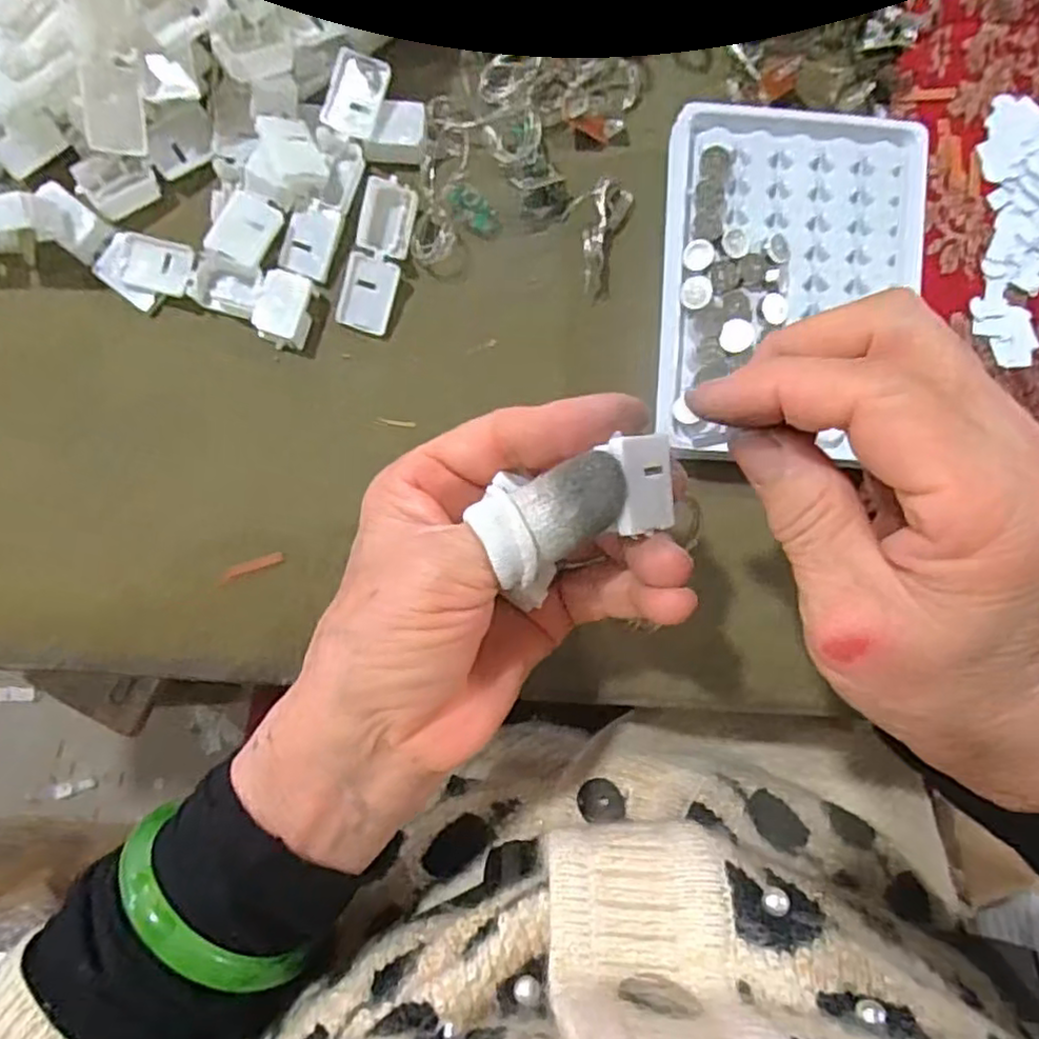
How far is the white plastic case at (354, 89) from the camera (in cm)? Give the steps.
Edge pixels: (372, 57), (343, 136)
Actual size ≈ 3.2 cm
Size in the image = √((372 − 343)² + (136 − 57)²) = 84 px
Focal length ≈ 710 px
Distance from the camera = focal length × actual size ÷ size in the image = 710 × 3.2 ÷ 84 = 27.0 cm
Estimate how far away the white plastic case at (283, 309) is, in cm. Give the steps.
Edge pixels: (297, 274), (277, 347)
Actual size ≈ 2.9 cm
Size in the image = √((297 − 277)² + (347 − 274)²) = 76 px
Distance from the camera = focal length × actual size ÷ size in the image = 710 × 2.9 ÷ 76 = 27.1 cm
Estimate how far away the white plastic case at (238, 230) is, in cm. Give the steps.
Edge pixels: (260, 195), (228, 263)
Actual size ≈ 2.9 cm
Size in the image = √((260 − 228)² + (263 − 195)²) = 75 px
Distance from the camera = focal length × actual size ÷ size in the image = 710 × 2.9 ÷ 75 = 27.5 cm
